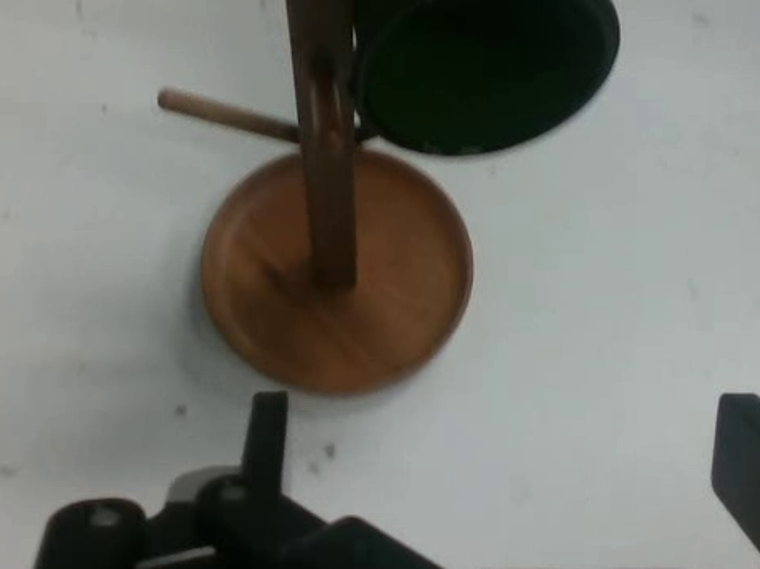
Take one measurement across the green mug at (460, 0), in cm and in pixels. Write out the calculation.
Real span ~ 8.1 cm
Edge pixels: (355, 0), (610, 0)
Span in pixels = 610 - 355 = 255 px
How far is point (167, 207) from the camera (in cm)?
56.1
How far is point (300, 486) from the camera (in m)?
0.48
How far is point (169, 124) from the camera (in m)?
0.59
